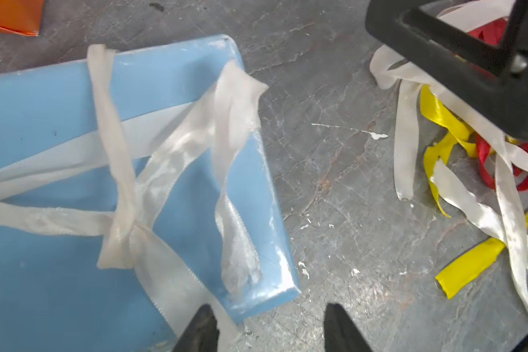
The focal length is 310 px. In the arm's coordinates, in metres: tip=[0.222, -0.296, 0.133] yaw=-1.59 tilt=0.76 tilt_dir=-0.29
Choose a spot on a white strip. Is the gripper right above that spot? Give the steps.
White strip: at (524, 248)
Where the gripper would land: (245, 289)
Error right in the image ≈ 0.241 m
Error up in the image ≈ 0.008 m
Image right, in the arm's axes = (cos(yaw), sin(yaw)) = (cos(-1.59), sin(-1.59)) = (-0.019, -1.000)
Image up, in the arm's axes = (-sin(yaw), cos(yaw)) = (1.000, -0.019)
Move = error right × image right + error up × image up = 0.241 × (-0.019, -1.000) + 0.008 × (1.000, -0.019) = (0.003, -0.241) m
New position = tip + move = (0.222, -0.296) + (0.003, -0.241) = (0.225, -0.537) m
Distance to move = √(0.003² + (-0.241)²) = 0.241 m
Lined up (within 0.02 m)? 0.241 ≥ 0.02, so no
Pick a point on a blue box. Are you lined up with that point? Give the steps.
Blue box: at (27, 118)
Where the gripper would land: (245, 289)
Error right in the image ≈ -0.096 m
Error up in the image ≈ 0.066 m
Image right, in the arm's axes = (cos(yaw), sin(yaw)) = (cos(-1.59), sin(-1.59)) = (-0.019, -1.000)
Image up, in the arm's axes = (-sin(yaw), cos(yaw)) = (1.000, -0.019)
Move = error right × image right + error up × image up = -0.096 × (-0.019, -1.000) + 0.066 × (1.000, -0.019) = (0.068, 0.095) m
New position = tip + move = (0.222, -0.296) + (0.068, 0.095) = (0.290, -0.201) m
Distance to move = √(0.068² + 0.095²) = 0.117 m
Lined up (within 0.02 m)? 0.117 ≥ 0.02, so no
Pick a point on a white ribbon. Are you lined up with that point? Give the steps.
White ribbon: at (124, 194)
Where the gripper would land: (245, 289)
Error right in the image ≈ -0.052 m
Error up in the image ≈ 0.036 m
Image right, in the arm's axes = (cos(yaw), sin(yaw)) = (cos(-1.59), sin(-1.59)) = (-0.019, -1.000)
Image up, in the arm's axes = (-sin(yaw), cos(yaw)) = (1.000, -0.019)
Move = error right × image right + error up × image up = -0.052 × (-0.019, -1.000) + 0.036 × (1.000, -0.019) = (0.037, 0.051) m
New position = tip + move = (0.222, -0.296) + (0.037, 0.051) = (0.259, -0.245) m
Distance to move = √(0.037² + 0.051²) = 0.063 m
Lined up (within 0.02 m)? 0.063 ≥ 0.02, so no
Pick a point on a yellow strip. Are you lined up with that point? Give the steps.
Yellow strip: at (466, 271)
Where the gripper would land: (245, 289)
Error right in the image ≈ 0.193 m
Error up in the image ≈ -0.008 m (measured parallel to the ground, though from here the point appears above the landing spot)
Image right, in the arm's axes = (cos(yaw), sin(yaw)) = (cos(-1.59), sin(-1.59)) = (-0.019, -1.000)
Image up, in the arm's axes = (-sin(yaw), cos(yaw)) = (1.000, -0.019)
Move = error right × image right + error up × image up = 0.193 × (-0.019, -1.000) + (-0.008) × (1.000, -0.019) = (-0.012, -0.193) m
New position = tip + move = (0.222, -0.296) + (-0.012, -0.193) = (0.210, -0.489) m
Distance to move = √((-0.012)² + (-0.193)²) = 0.193 m
Lined up (within 0.02 m)? 0.193 ≥ 0.02, so no
